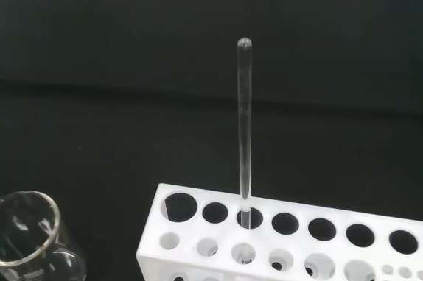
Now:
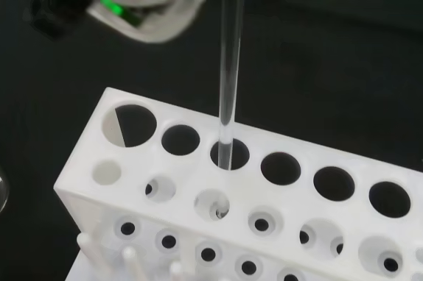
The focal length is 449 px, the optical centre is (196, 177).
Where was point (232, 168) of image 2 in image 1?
[252, 227]
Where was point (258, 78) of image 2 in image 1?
[256, 157]
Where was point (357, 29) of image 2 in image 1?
[323, 112]
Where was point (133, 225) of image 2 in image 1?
[182, 279]
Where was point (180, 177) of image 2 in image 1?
[219, 237]
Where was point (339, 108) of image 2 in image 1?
[319, 173]
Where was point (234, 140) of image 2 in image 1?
[251, 209]
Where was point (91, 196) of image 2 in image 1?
[162, 258]
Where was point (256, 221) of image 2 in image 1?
[273, 264]
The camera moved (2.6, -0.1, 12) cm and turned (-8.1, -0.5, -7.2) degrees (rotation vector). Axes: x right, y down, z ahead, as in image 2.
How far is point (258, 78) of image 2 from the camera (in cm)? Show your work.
In image 1: (256, 157)
Lens distortion: small
With the camera's turn undone = (256, 157) rotated by (8.1, 0.5, 7.2) degrees = (267, 101)
Shift in y = 101 − 78 = 23 px
Pixels from centre = 101 − 177 = -76 px
Depth = (focal length × move down − pixels from centre × move ahead) ÷ shift = (449 × (-0.1) − (-76) × 12) ÷ 23 = (-44.9 − (-912)) ÷ 23 = 867.1 ÷ 23 = 37.7 cm
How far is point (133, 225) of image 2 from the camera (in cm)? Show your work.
In image 1: (182, 279)
Lens distortion: small
With the camera's turn undone = (182, 279) rotated by (8.1, 0.5, 7.2) degrees = (178, 212)
Shift in x = 178 − 133 = 45 px
Pixels from centre = 178 − 196 = -18 px
Depth = (focal length × move right − pixels from centre × move ahead) ÷ shift = (449 × 2.6 − (-18) × 12) ÷ 45 = (1167.4 − (-216)) ÷ 45 = 1383.4 ÷ 45 = 30.7 cm
